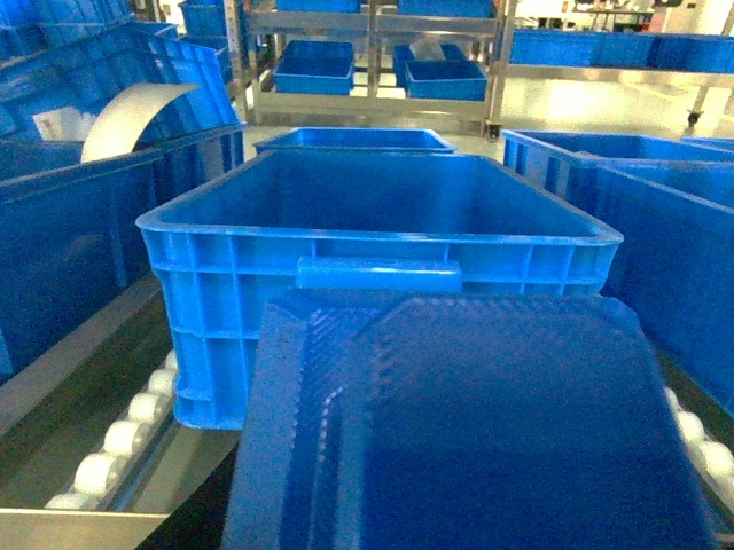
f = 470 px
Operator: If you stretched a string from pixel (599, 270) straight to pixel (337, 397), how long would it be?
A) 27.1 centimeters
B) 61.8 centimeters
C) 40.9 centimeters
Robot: A
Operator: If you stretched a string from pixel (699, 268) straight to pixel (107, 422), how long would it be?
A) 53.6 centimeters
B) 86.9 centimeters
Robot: A
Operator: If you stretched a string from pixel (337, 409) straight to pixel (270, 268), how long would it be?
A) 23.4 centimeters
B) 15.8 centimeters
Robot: A
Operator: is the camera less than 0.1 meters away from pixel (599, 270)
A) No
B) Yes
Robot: A
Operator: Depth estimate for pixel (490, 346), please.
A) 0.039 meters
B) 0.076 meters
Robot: B
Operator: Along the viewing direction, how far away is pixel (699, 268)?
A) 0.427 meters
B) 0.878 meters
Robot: A
